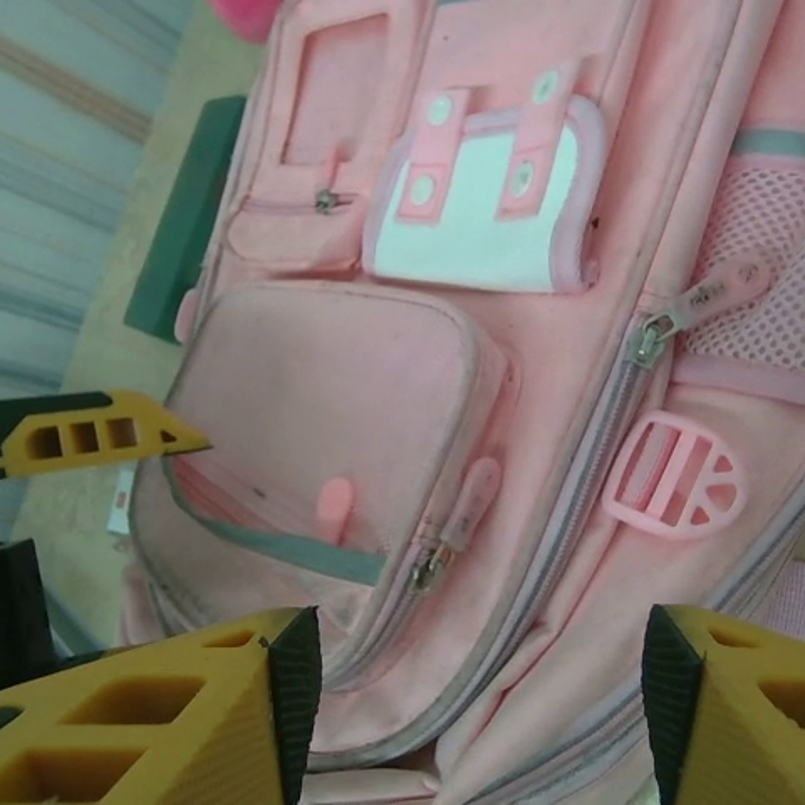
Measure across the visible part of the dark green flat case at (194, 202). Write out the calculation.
Physical span ≈ 19.6 cm
Edge pixels: (147, 335), (232, 96)
Span in pixels = √((232 - 147)² + (335 - 96)²) = 254 px
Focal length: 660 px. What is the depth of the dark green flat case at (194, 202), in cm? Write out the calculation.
Depth = focal length · physical span / span in pixels = 660 · 19.6 / 254 = 50.9 cm
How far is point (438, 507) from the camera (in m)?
0.204
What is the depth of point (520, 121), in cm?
24.3
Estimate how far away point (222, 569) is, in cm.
25.8
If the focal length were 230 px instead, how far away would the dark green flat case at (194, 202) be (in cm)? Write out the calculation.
Depth = focal length · physical span / span in pixels = 230 · 19.6 / 254 = 17.7 cm
